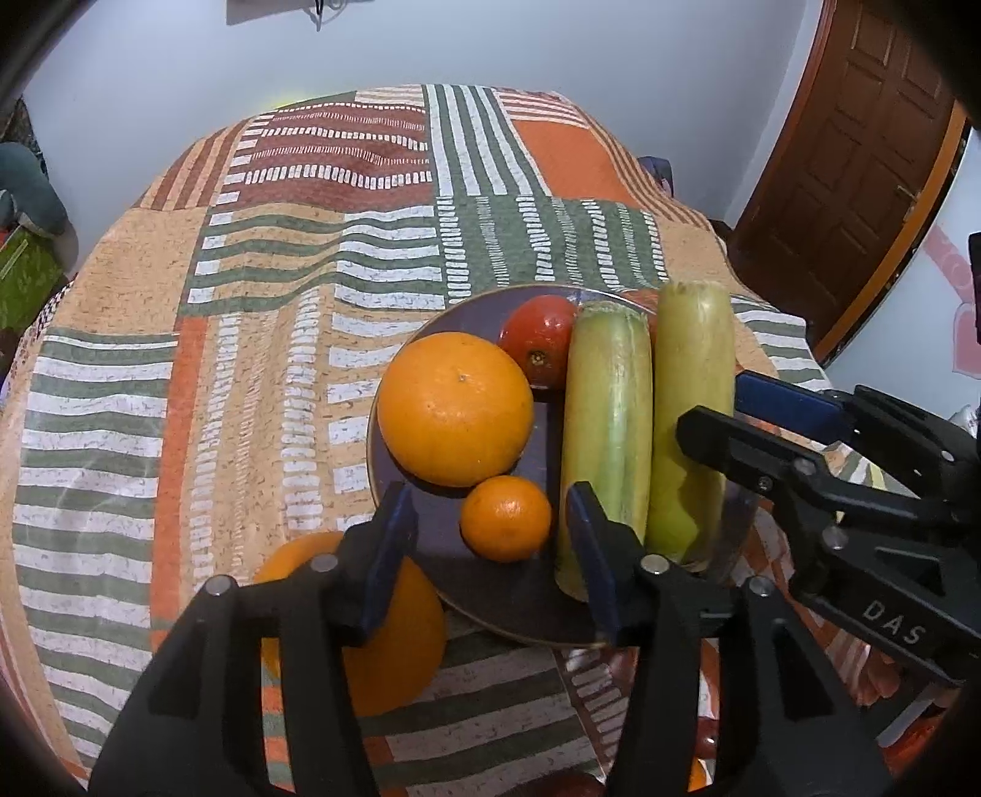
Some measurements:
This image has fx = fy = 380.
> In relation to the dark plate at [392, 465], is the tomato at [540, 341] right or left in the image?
Right.
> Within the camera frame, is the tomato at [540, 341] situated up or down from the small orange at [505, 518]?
Up.
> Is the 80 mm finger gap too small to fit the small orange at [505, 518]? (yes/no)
No.
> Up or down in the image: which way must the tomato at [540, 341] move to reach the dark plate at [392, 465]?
Down.
